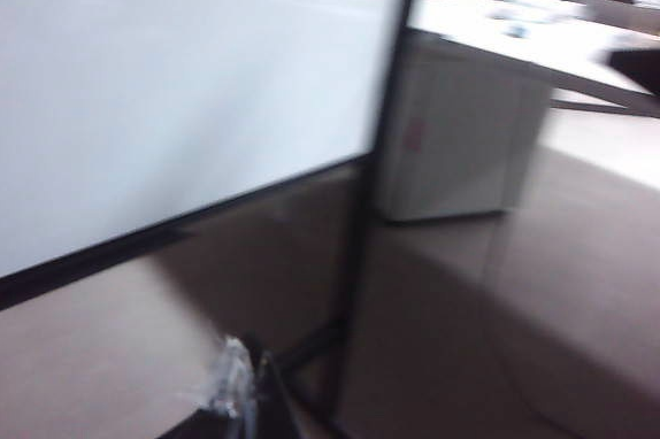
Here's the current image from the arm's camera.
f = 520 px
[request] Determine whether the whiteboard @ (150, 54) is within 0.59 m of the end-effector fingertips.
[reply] Yes
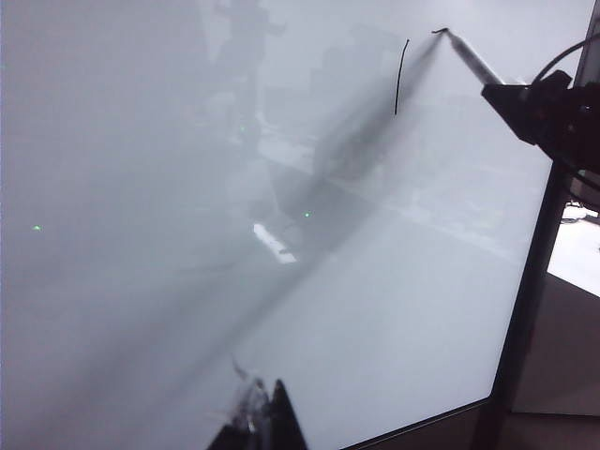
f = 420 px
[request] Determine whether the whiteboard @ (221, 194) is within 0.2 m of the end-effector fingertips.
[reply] No
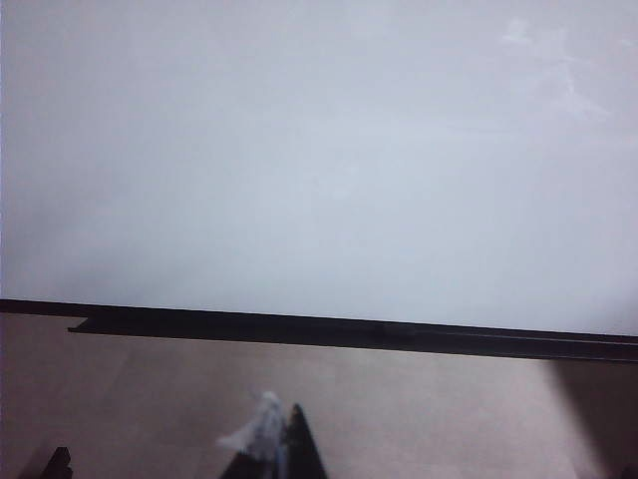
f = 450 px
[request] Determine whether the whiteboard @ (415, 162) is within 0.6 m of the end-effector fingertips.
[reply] Yes
